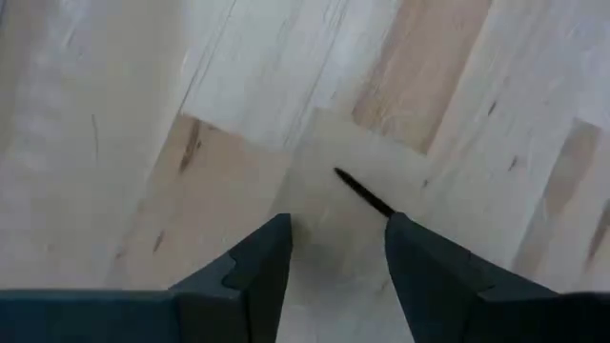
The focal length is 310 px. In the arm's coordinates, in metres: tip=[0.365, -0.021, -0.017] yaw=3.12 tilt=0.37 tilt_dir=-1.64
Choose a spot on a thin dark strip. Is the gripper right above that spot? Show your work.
Thin dark strip: pixel (362, 193)
Going straight down, the gripper lands at: (336, 228)
Gap right in the image ≈ 0.008 m
Gap up in the image ≈ 0.012 m
Image right, in the arm's axes = (cos(yaw), sin(yaw)) = (cos(3.12), sin(3.12)) = (-1.000, 0.022)
Image up, in the arm's axes = (-sin(yaw), cos(yaw)) = (-0.022, -1.000)
Move = gap right × image right + gap up × image up = 0.008 × (-1.000, 0.022) + 0.012 × (-0.022, -1.000) = (-0.008, -0.012) m
Target = tip + move = (0.365, -0.021) + (-0.008, -0.012) = (0.357, -0.033) m
Length of the move = √((-0.008)² + (-0.012)²) = 0.014 m
Lined up (within 0.02 m)? 0.014 < 0.02, so yes
